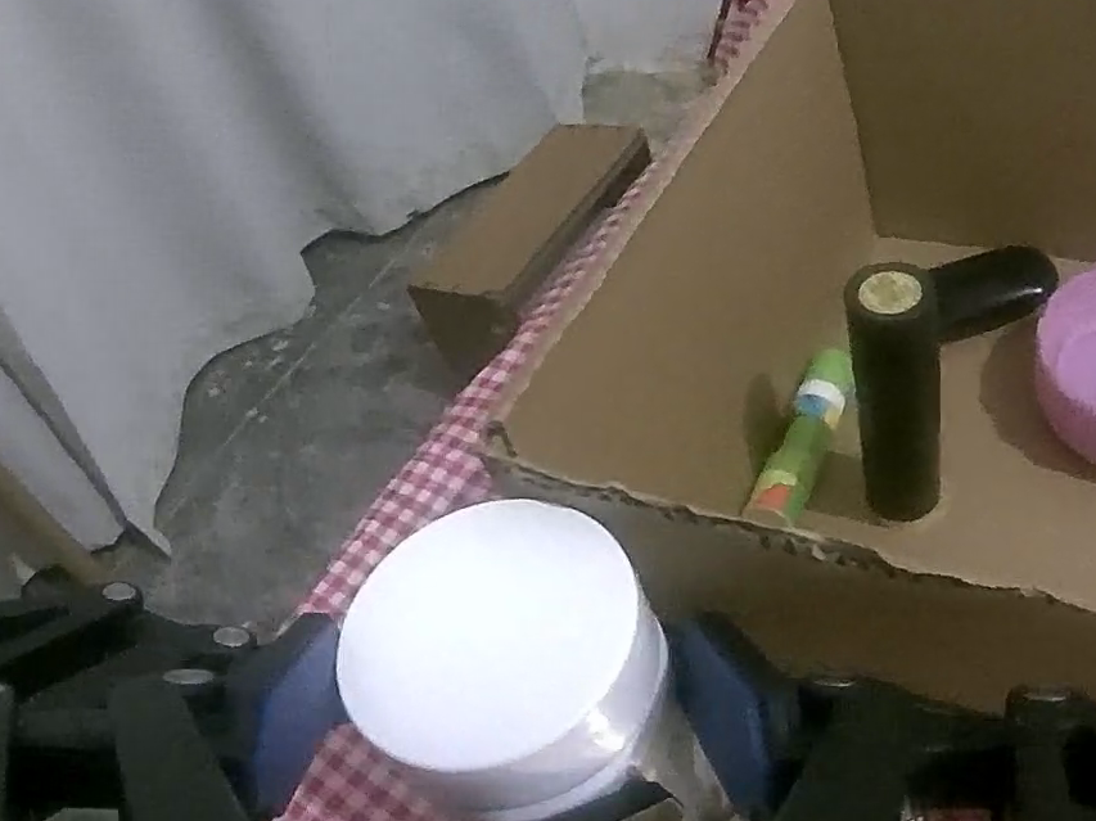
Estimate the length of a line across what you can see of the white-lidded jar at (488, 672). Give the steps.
Physical span ≈ 4.0 cm
Edge pixels: (363, 732), (644, 598)
Span in the image = √((644 − 363)² + (732 − 598)²) = 311 px
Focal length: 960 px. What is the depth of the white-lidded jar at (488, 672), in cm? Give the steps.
Distance = focal length × physical span ÷ span in the image = 960 × 4.0 ÷ 311 = 12.3 cm
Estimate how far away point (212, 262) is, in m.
1.161
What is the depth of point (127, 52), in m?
0.977
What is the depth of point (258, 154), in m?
1.170
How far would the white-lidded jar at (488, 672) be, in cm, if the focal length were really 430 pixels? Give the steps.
Distance = focal length × physical span ÷ span in the image = 430 × 4.0 ÷ 311 = 5.5 cm
